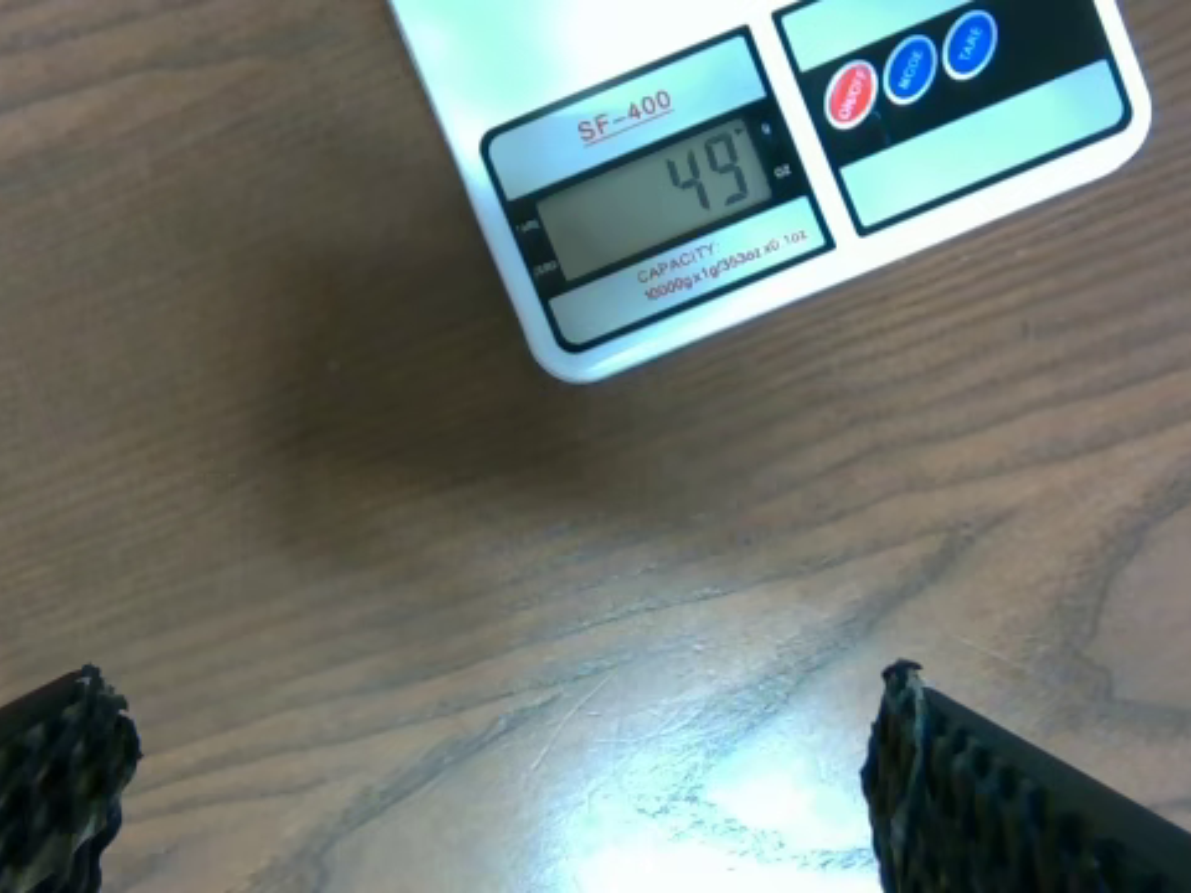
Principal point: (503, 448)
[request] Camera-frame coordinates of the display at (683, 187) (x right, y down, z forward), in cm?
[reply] 4.2, -6.0, 18.4
